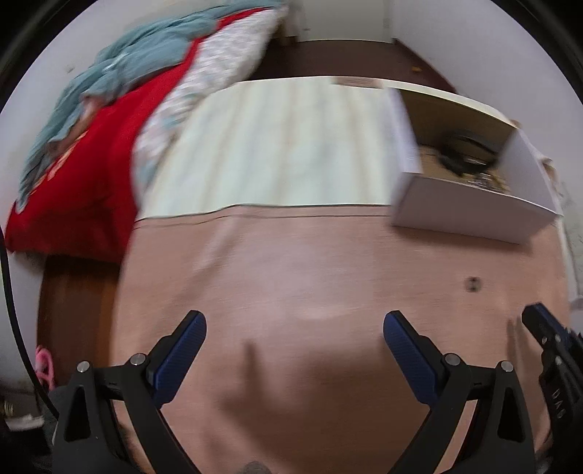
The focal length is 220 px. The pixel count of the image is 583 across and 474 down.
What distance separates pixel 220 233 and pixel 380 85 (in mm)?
331

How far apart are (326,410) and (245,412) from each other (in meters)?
0.063

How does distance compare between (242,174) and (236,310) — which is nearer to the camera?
(236,310)

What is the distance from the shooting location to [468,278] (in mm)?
150

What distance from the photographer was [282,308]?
166mm

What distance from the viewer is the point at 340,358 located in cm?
14.6

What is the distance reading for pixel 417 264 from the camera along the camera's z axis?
0.163 metres

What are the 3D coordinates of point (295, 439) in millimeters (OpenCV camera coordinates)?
(2, 146, 123)

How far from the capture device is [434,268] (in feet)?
0.521

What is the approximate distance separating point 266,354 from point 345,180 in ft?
0.551

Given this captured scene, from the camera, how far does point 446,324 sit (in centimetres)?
14.0

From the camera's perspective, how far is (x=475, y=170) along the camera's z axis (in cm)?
17.1

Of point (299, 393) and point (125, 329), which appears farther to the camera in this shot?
point (125, 329)

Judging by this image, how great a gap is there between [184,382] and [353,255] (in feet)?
0.594

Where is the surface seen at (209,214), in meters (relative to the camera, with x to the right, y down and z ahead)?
(-0.083, -0.033, 0.208)

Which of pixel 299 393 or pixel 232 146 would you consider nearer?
pixel 299 393

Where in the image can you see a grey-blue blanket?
(146,47)

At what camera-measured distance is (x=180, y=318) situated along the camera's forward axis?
6.77 inches
